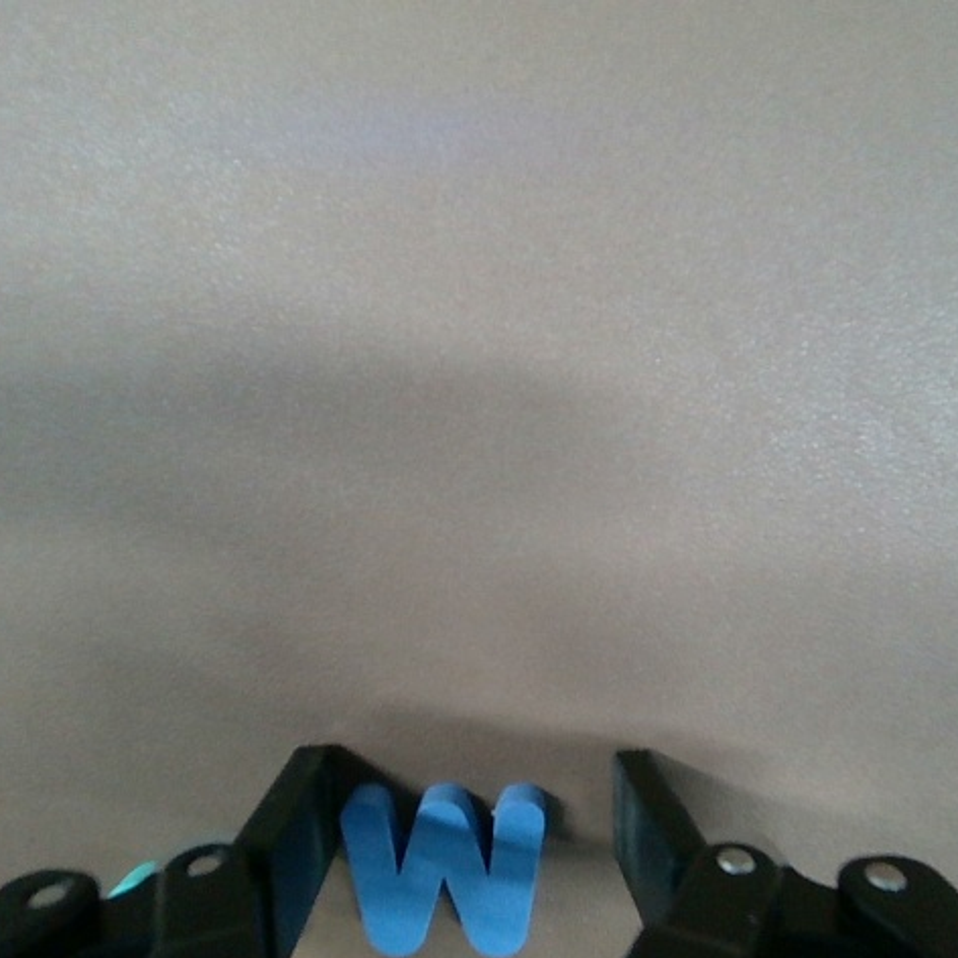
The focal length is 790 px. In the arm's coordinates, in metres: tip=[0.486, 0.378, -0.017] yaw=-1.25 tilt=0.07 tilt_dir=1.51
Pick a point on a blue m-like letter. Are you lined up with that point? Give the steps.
Blue m-like letter: at (447, 851)
Spot straight below the gripper: (478, 776)
Error right in the image ~ -0.004 m
Error up in the image ~ -0.006 m
Image right, in the arm's axes = (cos(yaw), sin(yaw)) = (cos(-1.25), sin(-1.25)) = (0.315, -0.949)
Image up, in the arm's axes = (-sin(yaw), cos(yaw)) = (0.949, 0.315)
Move = error right * image right + error up * image up = -0.004 * (0.315, -0.949) + (-0.006) * (0.949, 0.315) = (-0.007, 0.002) m
Goal = tip + move = (0.486, 0.378) + (-0.007, 0.002) = (0.479, 0.380) m
Length of the move = sqrt((-0.007)**2 + 0.002**2) = 0.007 m
Lined up (within 0.02 m)? 0.007 < 0.02, so yes
